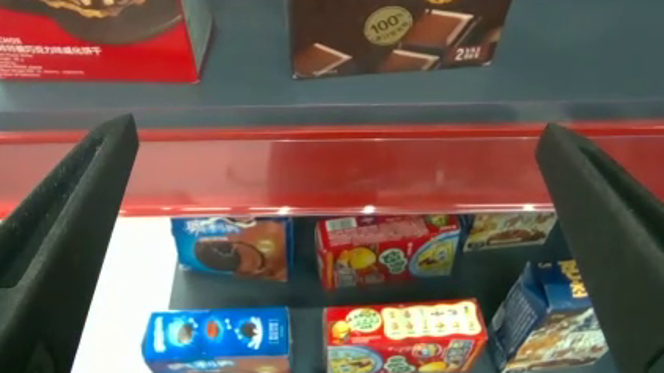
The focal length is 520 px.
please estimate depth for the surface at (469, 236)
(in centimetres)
Somewhere near 55.4 cm.
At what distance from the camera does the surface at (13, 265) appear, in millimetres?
That's 81 mm.
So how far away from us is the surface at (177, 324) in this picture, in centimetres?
Depth: 44.7 cm.
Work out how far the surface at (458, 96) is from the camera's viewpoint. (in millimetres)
Close to 206 mm.
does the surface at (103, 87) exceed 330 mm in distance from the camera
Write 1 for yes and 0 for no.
0
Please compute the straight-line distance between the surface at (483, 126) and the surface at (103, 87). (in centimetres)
I'd say 15.9 cm.
